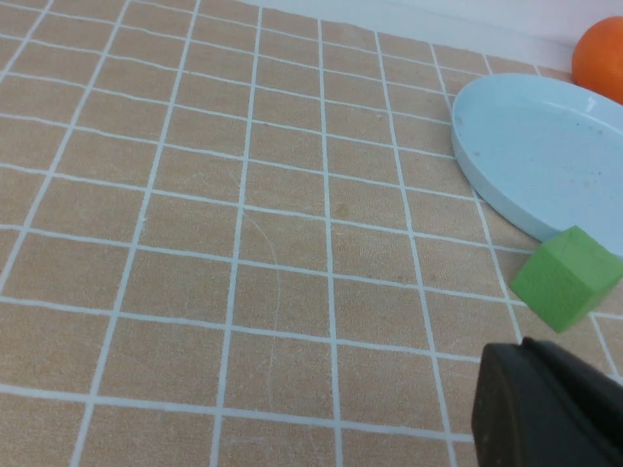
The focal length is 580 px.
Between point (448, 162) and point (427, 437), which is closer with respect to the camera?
point (427, 437)

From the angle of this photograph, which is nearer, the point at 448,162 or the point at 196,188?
the point at 196,188

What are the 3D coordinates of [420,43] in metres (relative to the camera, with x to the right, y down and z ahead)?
(0.091, -0.158, 0.494)

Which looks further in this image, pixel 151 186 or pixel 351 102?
pixel 351 102

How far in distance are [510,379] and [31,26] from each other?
1.258 ft

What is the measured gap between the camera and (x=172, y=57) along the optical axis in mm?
392

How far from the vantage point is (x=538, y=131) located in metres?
0.437

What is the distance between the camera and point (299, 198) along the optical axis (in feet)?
1.068

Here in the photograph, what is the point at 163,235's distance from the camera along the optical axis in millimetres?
283

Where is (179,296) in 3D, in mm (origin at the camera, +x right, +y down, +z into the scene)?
(-59, 28, 261)

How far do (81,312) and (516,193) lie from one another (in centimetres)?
26.8

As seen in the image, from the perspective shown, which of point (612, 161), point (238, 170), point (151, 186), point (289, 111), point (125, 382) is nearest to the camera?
point (125, 382)

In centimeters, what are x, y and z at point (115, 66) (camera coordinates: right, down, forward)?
(-12.4, -10.6, 36.9)

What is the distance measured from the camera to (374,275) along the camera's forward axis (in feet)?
0.981

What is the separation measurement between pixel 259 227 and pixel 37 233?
10.5 cm

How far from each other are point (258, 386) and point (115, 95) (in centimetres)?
20.6

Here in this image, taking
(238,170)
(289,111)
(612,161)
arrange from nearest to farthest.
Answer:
(238,170) → (289,111) → (612,161)

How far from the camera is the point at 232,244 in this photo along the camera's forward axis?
0.951 ft

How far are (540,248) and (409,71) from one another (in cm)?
21.1

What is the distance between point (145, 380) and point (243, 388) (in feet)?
0.128

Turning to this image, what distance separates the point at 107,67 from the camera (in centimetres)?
36.6

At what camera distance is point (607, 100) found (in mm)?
456

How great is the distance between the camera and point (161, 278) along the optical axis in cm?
26.5
